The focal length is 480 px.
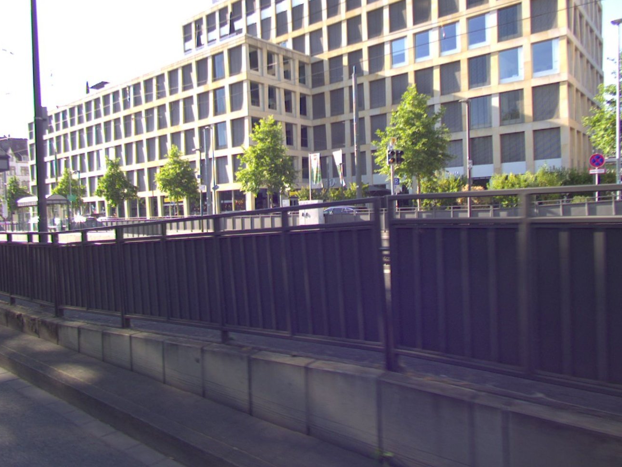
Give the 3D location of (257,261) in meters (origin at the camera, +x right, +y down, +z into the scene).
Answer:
(-1.66, 0.84, 14.63)

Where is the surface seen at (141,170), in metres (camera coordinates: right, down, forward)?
(-22.48, -8.11, 61.93)

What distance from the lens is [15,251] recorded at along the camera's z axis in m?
6.01

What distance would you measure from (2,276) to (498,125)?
44.9 m

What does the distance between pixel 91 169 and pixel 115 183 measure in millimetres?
19909

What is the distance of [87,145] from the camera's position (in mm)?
71120

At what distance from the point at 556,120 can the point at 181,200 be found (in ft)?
114

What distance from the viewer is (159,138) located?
2349 inches

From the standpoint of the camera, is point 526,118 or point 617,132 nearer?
point 617,132

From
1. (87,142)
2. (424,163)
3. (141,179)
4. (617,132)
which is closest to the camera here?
(617,132)

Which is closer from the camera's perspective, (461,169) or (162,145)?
(461,169)

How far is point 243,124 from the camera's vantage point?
50.2 meters

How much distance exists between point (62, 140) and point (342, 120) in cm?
4939

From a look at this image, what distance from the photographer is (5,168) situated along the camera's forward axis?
10.7m

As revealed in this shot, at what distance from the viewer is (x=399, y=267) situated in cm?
1181

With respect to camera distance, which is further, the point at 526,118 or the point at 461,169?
the point at 461,169

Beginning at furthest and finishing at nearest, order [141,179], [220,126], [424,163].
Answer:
[141,179] > [220,126] > [424,163]

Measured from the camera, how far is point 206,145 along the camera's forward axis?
44703 millimetres

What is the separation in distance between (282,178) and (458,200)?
44.8 feet

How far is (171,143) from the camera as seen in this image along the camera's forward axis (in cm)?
5802

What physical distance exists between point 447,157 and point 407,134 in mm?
3116

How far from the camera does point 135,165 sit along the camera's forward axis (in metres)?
63.1

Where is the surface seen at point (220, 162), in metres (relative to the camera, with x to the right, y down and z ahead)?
(-10.17, -7.70, 52.61)
